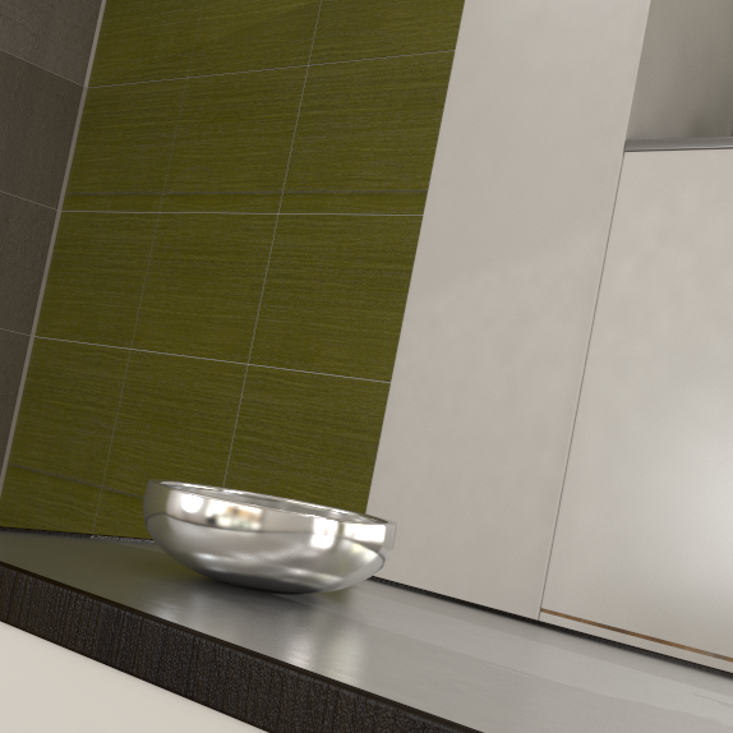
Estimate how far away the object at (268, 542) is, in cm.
142.2
